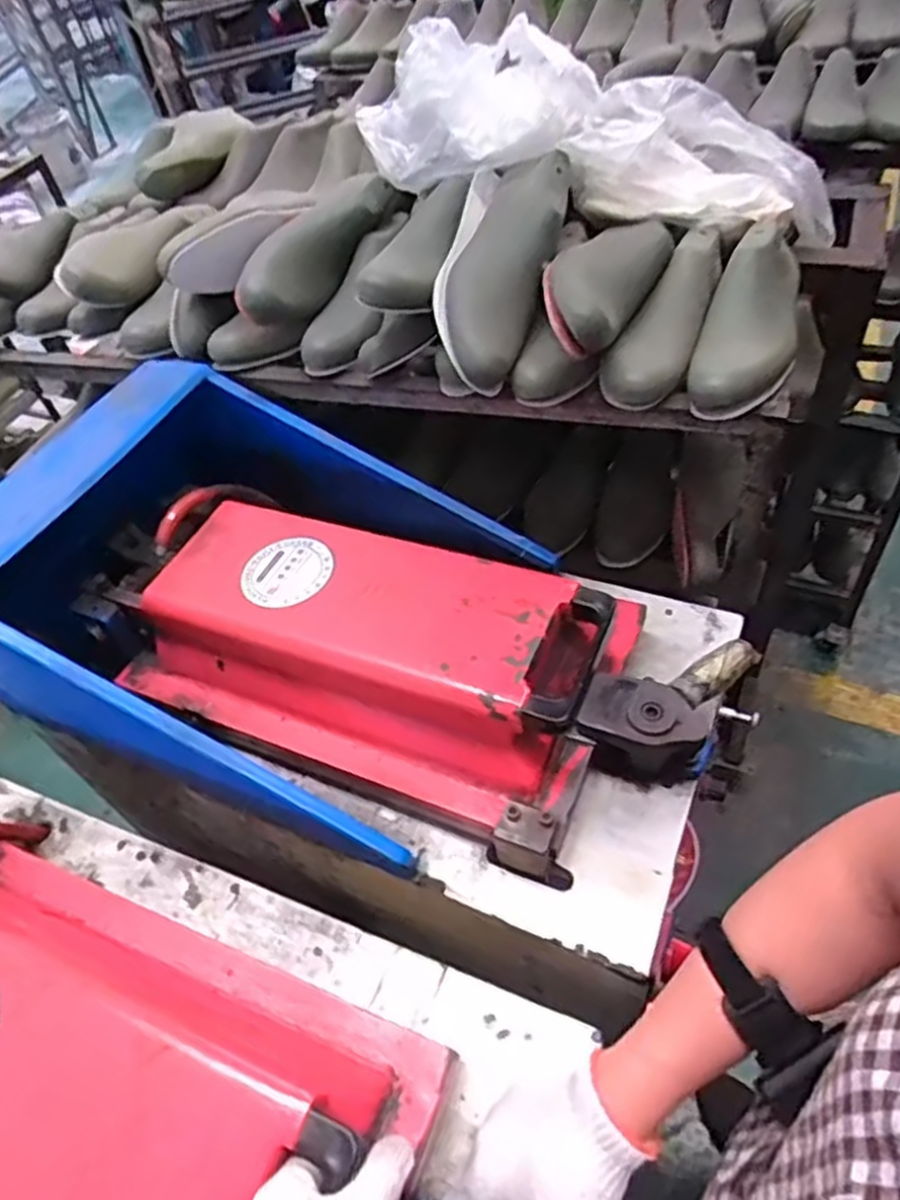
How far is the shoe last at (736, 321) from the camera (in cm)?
76.2
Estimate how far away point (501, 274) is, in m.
0.742
